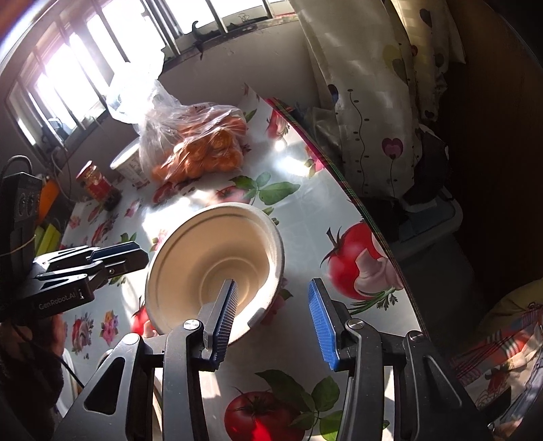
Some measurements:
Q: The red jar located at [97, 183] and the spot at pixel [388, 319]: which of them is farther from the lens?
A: the red jar located at [97, 183]
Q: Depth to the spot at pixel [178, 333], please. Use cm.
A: 7.0 cm
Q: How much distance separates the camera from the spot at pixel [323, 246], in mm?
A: 189 mm
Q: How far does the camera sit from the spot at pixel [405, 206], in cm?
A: 50.3 cm
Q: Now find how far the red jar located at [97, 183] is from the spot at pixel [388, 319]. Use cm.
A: 59.0 cm
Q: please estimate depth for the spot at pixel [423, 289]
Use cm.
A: 54.0 cm
